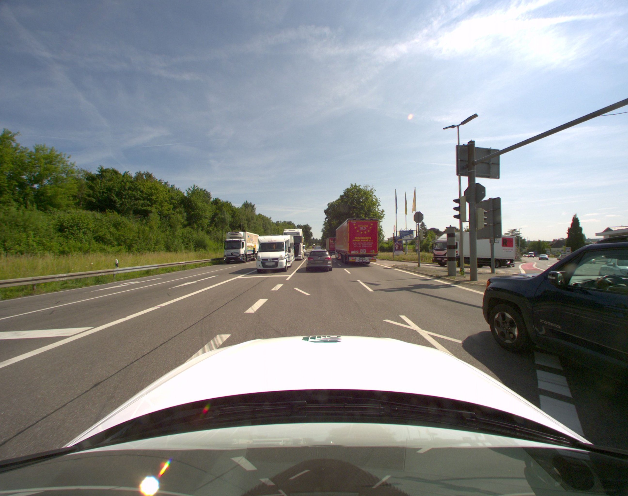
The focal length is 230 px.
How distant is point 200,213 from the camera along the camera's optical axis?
48.8 m

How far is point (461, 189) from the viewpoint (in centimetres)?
1348

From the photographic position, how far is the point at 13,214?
2337 cm

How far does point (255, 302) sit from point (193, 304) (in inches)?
75.6

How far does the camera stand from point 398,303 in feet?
21.4

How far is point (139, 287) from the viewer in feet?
37.8

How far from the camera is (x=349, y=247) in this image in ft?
63.4

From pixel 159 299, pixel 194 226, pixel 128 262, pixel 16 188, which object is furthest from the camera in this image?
pixel 194 226

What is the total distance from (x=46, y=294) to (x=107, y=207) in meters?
35.0

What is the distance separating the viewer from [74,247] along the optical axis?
25816 millimetres

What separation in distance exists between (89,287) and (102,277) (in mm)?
1163

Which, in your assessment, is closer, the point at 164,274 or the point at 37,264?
the point at 37,264

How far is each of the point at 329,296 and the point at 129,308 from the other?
5.90m

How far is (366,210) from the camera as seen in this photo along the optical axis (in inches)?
2271

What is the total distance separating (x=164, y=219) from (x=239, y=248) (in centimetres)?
2480

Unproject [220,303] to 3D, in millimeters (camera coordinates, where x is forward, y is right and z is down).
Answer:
(6926, -2883, 1642)

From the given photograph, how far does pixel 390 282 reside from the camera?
10.7m

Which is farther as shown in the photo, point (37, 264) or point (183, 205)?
point (183, 205)

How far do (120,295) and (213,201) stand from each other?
62533 mm

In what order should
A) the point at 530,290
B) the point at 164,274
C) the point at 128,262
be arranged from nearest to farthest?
the point at 530,290 < the point at 164,274 < the point at 128,262

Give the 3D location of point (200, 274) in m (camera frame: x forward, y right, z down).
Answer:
(17.65, -8.89, 2.03)

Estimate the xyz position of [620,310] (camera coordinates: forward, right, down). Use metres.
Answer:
(2.18, 2.80, 0.59)
